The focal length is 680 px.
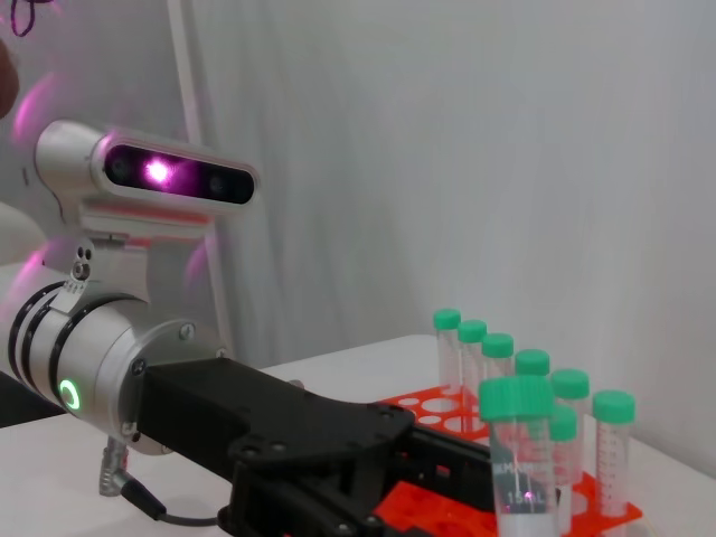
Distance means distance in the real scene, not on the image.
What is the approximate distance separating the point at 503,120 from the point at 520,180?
60 millimetres

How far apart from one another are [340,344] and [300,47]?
1.493 feet

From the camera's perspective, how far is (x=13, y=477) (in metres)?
0.566

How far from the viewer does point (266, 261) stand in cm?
130.5

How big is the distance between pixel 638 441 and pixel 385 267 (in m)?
0.411

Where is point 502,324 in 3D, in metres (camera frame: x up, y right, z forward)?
(-0.056, 0.141, 0.698)

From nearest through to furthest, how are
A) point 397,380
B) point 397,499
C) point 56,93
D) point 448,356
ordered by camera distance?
point 397,499 < point 448,356 < point 397,380 < point 56,93

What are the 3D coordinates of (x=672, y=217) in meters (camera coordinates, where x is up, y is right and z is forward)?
(0.039, 0.226, 0.502)

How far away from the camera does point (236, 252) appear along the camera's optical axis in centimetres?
146.3

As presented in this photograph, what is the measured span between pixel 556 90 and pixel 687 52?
12.5 cm

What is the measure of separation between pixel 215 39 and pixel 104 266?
1.168 meters

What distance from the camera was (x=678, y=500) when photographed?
0.488 metres

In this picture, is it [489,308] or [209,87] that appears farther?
[209,87]

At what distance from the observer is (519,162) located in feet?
2.077

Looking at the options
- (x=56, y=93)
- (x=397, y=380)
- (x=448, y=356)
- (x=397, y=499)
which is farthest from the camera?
(x=56, y=93)

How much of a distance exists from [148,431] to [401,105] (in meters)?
0.613

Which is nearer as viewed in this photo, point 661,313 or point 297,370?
point 661,313

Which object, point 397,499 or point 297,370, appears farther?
point 297,370

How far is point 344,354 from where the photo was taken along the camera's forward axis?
0.774 meters

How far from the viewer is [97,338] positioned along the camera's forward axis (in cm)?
26.1

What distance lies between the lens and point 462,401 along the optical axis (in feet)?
1.673

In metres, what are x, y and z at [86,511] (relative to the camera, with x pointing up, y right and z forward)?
(-0.181, -0.208, 0.511)

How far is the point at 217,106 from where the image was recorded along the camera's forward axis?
1.403 m
